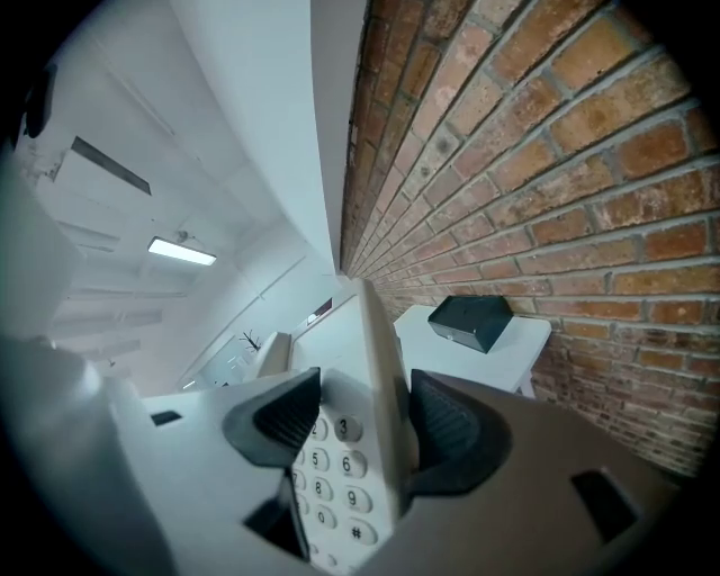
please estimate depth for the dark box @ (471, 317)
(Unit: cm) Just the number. 43
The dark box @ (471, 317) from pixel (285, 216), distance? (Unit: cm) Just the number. 381
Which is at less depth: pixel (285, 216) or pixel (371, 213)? pixel (371, 213)
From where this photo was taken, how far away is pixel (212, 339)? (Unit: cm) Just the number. 293
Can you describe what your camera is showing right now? My gripper is holding a white telephone-like object with a number keypad, in a white room with a brick wall and a dark box on a white table.
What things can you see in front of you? I can see my gripper's fingers, a white keypad device, a black box, a white table, a brick wall and a ceiling light.
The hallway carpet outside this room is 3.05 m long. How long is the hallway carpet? The hallway carpet is 3.05 m long.
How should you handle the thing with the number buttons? Grip its sides gently, avoiding the buttons.
